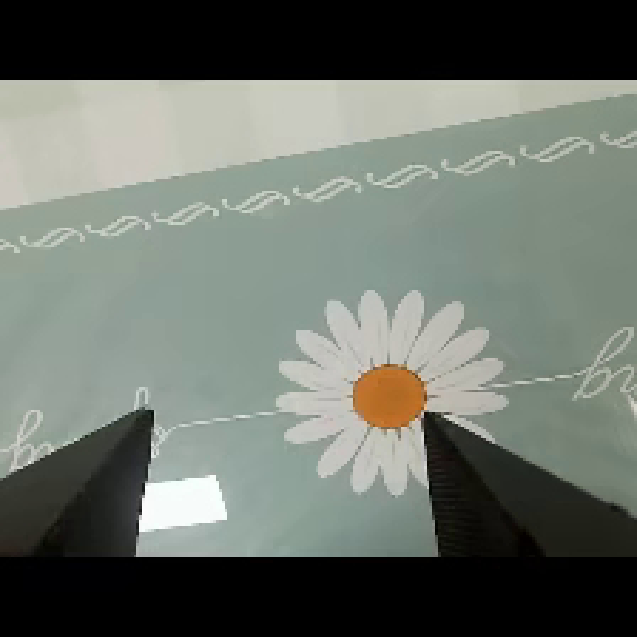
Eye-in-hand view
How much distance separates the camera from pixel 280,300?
Around 34.5 centimetres.
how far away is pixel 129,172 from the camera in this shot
Around 32.8 centimetres.
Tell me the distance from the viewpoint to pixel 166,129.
Around 31.9 centimetres.
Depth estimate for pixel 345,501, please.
Around 38.5 centimetres.
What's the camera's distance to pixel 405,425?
Around 36.5 centimetres.
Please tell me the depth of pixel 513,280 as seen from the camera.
Around 33.2 centimetres.
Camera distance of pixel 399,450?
Around 37.1 centimetres.
